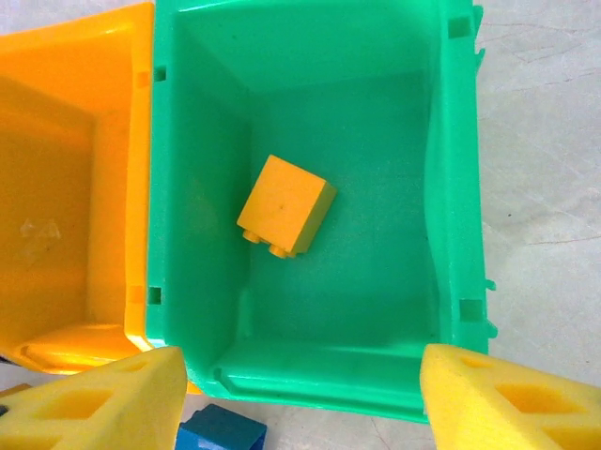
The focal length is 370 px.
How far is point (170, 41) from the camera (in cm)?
14.8
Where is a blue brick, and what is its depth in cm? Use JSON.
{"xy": [221, 430], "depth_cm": 19.7}
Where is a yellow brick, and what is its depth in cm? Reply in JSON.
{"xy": [284, 205], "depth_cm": 17.6}
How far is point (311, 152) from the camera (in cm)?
20.7
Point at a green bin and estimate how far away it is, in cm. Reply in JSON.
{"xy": [455, 187], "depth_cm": 11.4}
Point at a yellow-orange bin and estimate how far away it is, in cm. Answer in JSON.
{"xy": [114, 187], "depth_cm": 24.6}
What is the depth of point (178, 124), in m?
0.149
